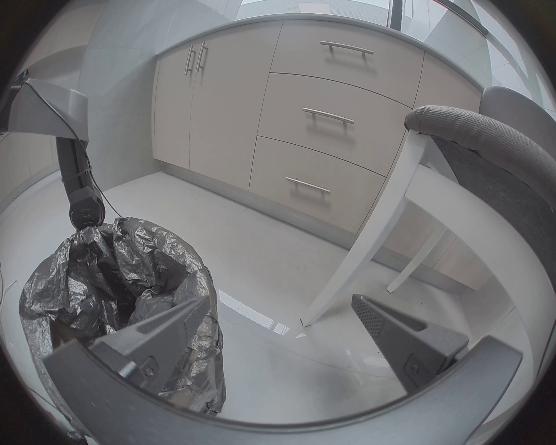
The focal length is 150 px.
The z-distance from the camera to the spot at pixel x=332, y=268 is 51.0cm.
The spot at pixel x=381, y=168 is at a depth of 38.6cm.
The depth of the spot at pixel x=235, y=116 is 47.7cm.
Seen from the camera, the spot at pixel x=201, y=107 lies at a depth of 50.1cm.
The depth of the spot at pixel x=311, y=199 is 52.7cm.
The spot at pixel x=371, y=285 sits 47.4cm from the camera.
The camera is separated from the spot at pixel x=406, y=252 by 46.0cm.
